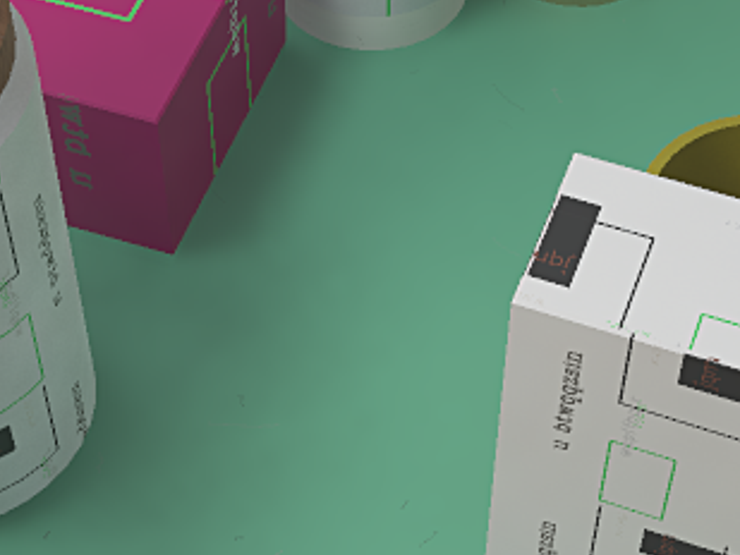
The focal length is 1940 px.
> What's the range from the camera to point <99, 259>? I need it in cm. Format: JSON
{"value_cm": 57.3}
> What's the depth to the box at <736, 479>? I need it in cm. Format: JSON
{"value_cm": 36.9}
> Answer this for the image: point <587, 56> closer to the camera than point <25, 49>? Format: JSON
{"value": false}
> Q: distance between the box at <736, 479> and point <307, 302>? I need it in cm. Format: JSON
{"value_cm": 21.6}
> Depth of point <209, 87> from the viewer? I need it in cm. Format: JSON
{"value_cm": 56.4}
